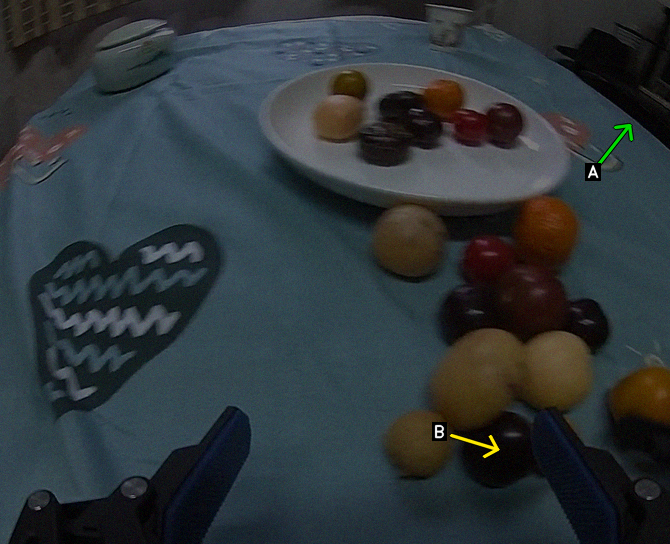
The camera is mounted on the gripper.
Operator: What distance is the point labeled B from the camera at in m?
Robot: 0.125 m
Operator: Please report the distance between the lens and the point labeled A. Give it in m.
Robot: 0.389 m
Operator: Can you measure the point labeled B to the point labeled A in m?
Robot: 0.516 m
